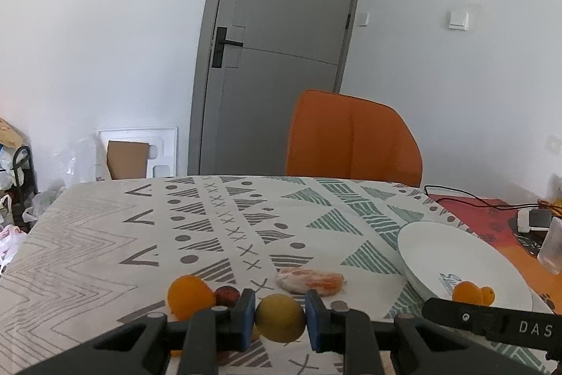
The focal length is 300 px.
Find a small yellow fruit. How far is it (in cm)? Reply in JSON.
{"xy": [279, 317], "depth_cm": 12.8}
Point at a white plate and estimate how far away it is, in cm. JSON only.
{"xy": [441, 256], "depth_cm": 36.3}
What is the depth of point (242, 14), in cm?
127.1
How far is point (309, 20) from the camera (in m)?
1.40
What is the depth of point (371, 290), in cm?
29.9
